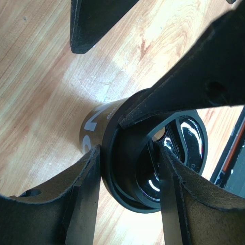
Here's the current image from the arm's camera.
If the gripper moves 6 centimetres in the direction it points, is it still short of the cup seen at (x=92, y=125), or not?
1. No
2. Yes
1. No
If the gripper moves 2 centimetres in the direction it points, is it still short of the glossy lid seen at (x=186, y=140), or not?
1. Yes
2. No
2. No
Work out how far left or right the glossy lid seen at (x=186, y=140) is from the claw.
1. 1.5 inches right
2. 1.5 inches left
1. 1.5 inches right
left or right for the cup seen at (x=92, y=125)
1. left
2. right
1. left
